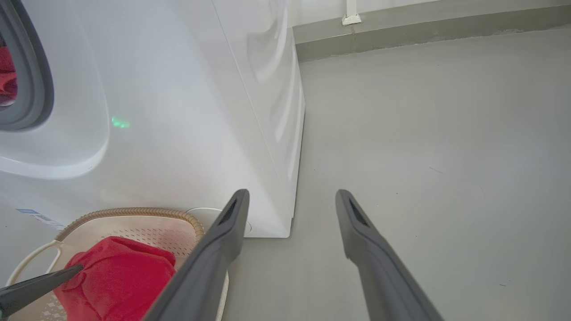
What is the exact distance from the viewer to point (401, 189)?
0.461 meters

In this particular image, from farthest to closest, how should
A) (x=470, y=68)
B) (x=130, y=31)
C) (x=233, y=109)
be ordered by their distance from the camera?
1. (x=470, y=68)
2. (x=233, y=109)
3. (x=130, y=31)

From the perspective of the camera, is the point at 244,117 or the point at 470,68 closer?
the point at 244,117

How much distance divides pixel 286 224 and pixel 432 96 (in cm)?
59.0

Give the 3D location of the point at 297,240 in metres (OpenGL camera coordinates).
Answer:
(0.026, -0.123, -0.436)

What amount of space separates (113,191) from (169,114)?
225mm

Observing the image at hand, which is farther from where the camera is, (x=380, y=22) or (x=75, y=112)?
(x=380, y=22)

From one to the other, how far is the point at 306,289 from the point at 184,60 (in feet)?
1.218

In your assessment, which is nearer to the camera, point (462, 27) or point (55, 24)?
point (55, 24)

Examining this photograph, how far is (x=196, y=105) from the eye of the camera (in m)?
0.194

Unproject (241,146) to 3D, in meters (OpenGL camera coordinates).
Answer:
(-0.047, 0.036, -0.239)

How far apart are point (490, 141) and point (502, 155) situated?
0.047 metres

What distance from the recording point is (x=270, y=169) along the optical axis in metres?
0.333

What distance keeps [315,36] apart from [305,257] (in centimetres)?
91.4

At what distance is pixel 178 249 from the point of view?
0.426m

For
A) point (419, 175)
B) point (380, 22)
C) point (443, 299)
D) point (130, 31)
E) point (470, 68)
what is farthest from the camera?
point (380, 22)

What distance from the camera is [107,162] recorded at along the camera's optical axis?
27.8cm

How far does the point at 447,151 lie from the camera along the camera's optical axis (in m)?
0.496

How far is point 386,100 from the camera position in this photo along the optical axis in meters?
0.660

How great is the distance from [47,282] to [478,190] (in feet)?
2.266

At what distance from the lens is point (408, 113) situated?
0.605m

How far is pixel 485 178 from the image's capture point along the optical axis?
0.433 m

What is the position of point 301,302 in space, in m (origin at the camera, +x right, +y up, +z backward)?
(0.029, -0.208, -0.365)
